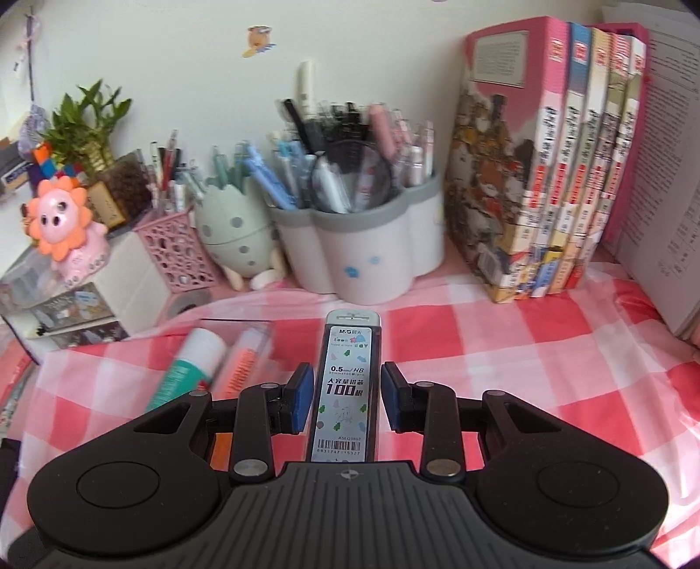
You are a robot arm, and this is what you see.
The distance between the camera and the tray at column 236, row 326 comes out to 23 centimeters.
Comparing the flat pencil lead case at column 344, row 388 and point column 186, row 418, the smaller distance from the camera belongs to point column 186, row 418.
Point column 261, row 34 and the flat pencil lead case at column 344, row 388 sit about 33 centimeters from each other.
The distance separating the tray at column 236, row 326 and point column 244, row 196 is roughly 12 centimeters.
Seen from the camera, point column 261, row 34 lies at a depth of 24 centimeters.
